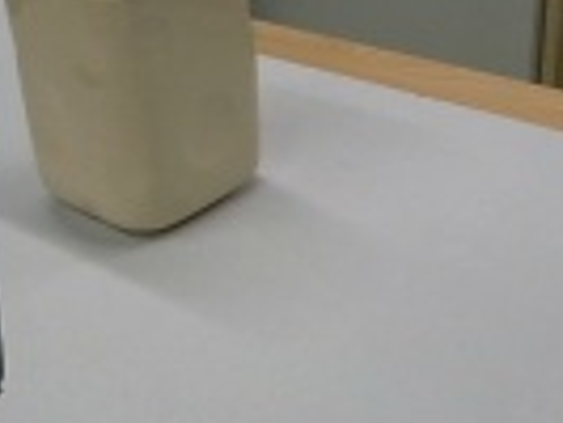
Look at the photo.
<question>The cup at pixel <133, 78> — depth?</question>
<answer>342 millimeters</answer>
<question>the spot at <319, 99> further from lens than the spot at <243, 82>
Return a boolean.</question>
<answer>True</answer>
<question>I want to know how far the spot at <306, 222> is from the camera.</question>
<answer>390 millimeters</answer>
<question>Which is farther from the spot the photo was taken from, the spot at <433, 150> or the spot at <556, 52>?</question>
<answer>The spot at <556, 52></answer>
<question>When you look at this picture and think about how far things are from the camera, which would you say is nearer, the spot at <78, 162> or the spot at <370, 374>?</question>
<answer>The spot at <370, 374></answer>
